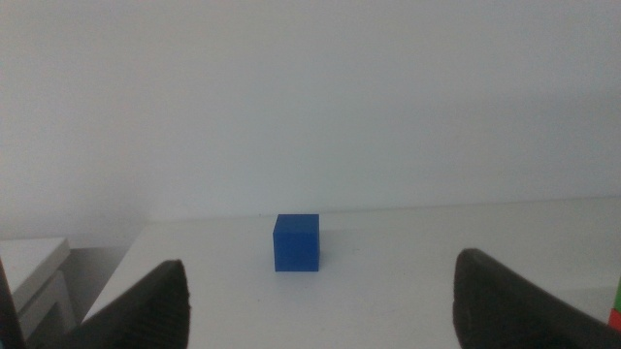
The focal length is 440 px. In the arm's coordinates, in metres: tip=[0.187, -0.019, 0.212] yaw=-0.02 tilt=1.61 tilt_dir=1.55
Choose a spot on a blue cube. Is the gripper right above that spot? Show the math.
Blue cube: pixel (297, 241)
Where the gripper would land: below the picture
Gap right in the picture ≈ -0.020 m
Gap up in the picture ≈ 0.348 m
Picture right, in the arm's axes = (cos(yaw), sin(yaw)) = (cos(-0.02), sin(-0.02)) = (1.000, -0.020)
Picture up, in the arm's axes = (-sin(yaw), cos(yaw)) = (0.020, 1.000)
Move = gap right · picture right + gap up · picture up = -0.020 · (1.000, -0.020) + 0.348 · (0.020, 1.000) = (-0.013, 0.348) m
Target = tip + move = (0.187, -0.019) + (-0.013, 0.348) = (0.174, 0.329) m
Distance to move = √((-0.013)² + 0.348²) = 0.348 m
Lined up (within 0.02 m)? 0.348 ≥ 0.02, so no
